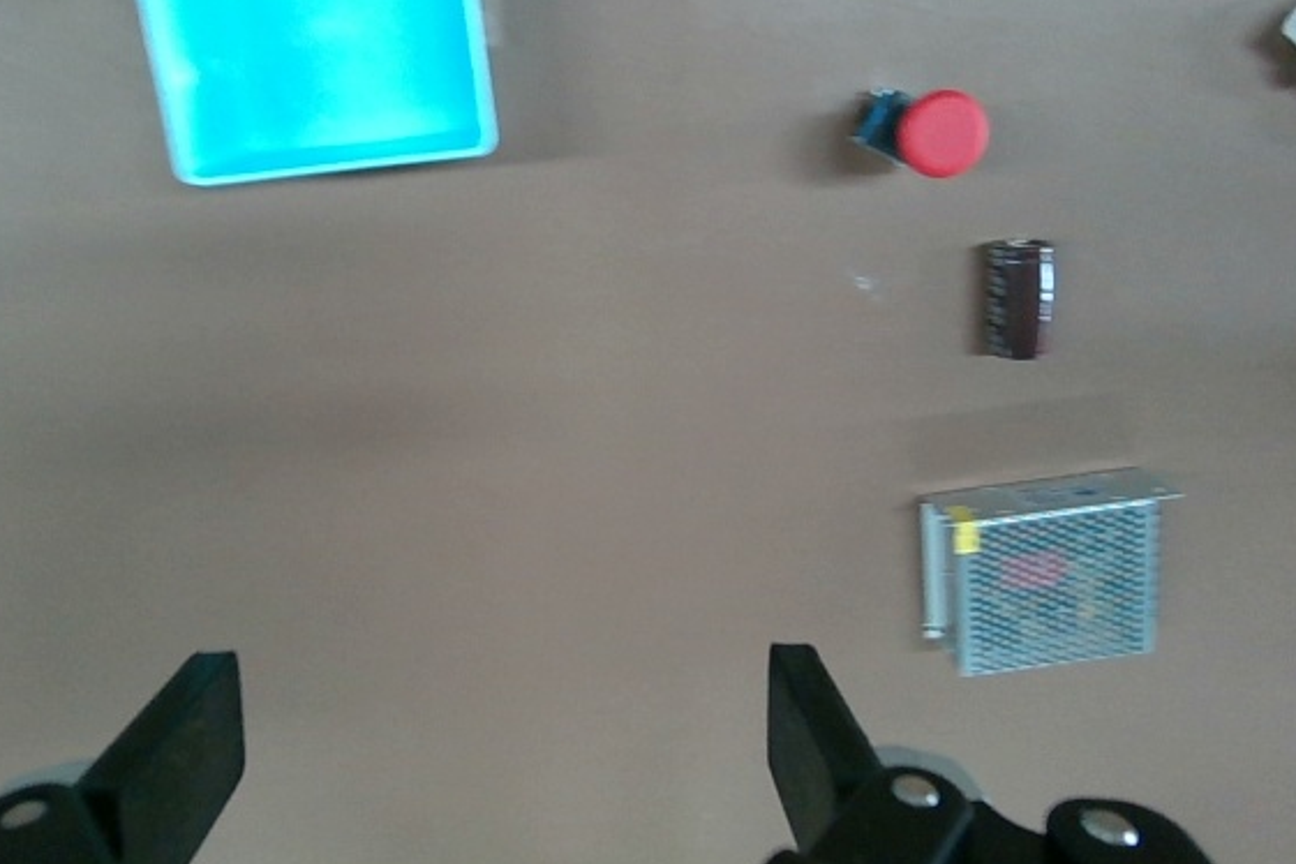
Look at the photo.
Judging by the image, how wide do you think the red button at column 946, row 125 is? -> 4.0 centimeters
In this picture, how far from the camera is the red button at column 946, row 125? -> 39.4 centimeters
